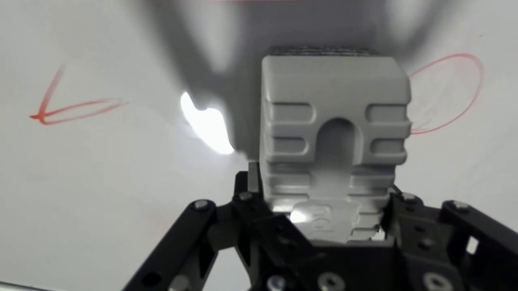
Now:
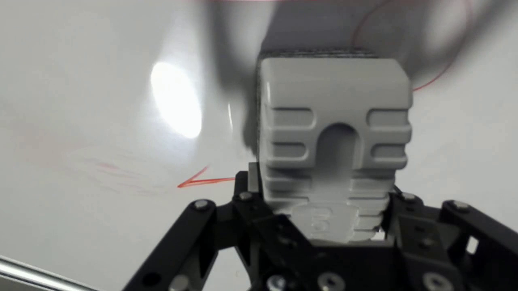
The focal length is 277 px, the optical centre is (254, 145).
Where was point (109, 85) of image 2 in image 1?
[207, 171]
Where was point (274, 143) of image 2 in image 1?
moved
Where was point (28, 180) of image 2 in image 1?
[148, 245]
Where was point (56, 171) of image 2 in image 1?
hidden
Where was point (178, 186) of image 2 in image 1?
hidden
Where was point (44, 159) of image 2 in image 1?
[160, 229]
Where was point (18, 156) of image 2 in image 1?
[142, 230]
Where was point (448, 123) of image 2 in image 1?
[486, 139]
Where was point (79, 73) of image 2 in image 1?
[185, 168]
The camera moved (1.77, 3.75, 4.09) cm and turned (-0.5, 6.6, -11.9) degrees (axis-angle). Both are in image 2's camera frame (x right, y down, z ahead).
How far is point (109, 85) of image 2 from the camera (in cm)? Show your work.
In image 1: (207, 171)
Lens distortion: small
With the camera's turn undone = (207, 171) rotated by (0.5, -6.6, 11.9) degrees = (169, 155)
Shift in y = 155 - 85 = 70 px
Pixels from centre = 155 - 145 = 10 px
Depth = (focal length × move down - pixels from centre × move ahead) / shift = (277 × 3.75 - 10 × 4.09) / 70 = (1038.75 - 40.9) / 70 = 997.85 / 70 = 14.3 cm
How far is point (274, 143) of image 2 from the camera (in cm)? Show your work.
In image 1: it moved, so can't triangulate
Estimated depth ≈ 11.2 cm
